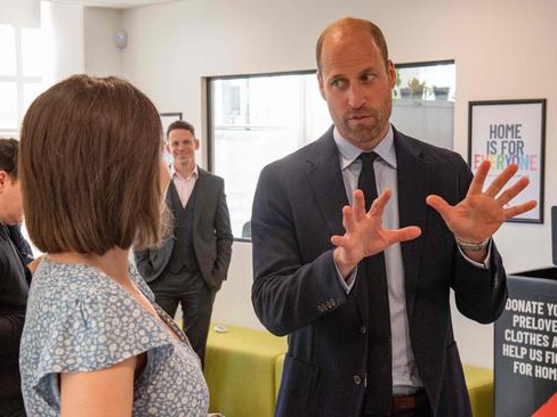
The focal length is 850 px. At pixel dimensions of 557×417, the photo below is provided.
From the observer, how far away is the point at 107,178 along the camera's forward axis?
1.30m

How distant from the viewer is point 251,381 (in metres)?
5.65

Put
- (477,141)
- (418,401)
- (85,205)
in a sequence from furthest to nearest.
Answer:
(477,141), (418,401), (85,205)

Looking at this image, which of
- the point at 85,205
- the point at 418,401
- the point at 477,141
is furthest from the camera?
the point at 477,141

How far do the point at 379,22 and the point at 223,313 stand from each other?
8.84ft

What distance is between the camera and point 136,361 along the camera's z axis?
1.28m

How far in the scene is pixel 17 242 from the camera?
2.93m

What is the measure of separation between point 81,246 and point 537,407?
7.35 feet

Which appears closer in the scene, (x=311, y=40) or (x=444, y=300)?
(x=444, y=300)

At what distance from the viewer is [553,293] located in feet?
9.74

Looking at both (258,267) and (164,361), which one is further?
(258,267)

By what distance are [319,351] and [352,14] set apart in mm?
4300

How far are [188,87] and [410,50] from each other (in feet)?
7.50

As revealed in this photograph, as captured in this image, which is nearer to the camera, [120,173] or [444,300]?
[120,173]

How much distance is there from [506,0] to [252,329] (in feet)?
10.2

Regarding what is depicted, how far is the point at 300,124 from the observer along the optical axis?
6510mm

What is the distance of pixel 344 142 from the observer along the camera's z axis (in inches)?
82.5

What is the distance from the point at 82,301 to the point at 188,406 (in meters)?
0.24

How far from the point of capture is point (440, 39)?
5431mm

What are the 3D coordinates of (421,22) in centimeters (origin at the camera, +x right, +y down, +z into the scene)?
(93, -121, 552)

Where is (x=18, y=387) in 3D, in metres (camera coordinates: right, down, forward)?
(-0.78, 0.54, 2.59)

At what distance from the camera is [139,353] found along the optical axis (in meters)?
1.26

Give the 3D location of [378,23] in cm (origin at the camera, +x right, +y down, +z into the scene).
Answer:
(67, -125, 576)
